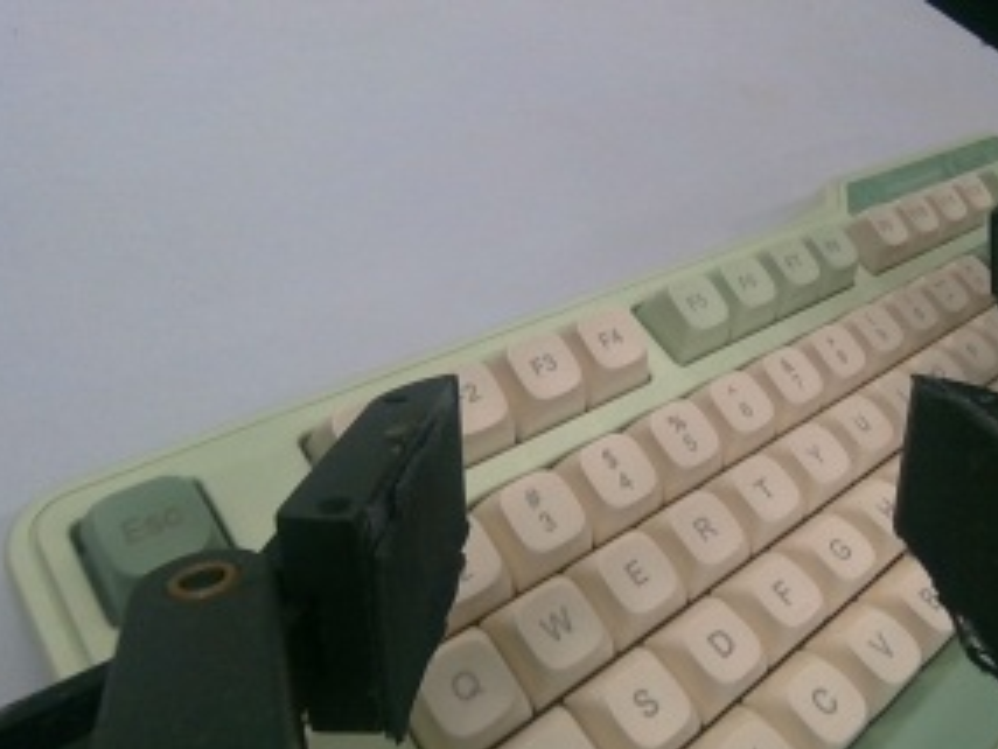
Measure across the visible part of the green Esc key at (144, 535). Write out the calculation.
Real size ~ 2.1 cm
Edges: (90, 576), (202, 493)
Apparent size = sqrt((202 - 90)**2 + (576 - 493)**2) = 139 px
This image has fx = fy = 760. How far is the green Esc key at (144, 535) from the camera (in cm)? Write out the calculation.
Distance from the camera = focal length * real size / apparent size = 760 * 2.1 / 139 = 11.5 cm
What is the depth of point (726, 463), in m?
0.166
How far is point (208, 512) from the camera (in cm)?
11.9
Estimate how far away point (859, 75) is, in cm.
40.1
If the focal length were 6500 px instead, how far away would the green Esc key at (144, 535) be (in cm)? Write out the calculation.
Distance from the camera = focal length * real size / apparent size = 6500 * 2.1 / 139 = 98.2 cm
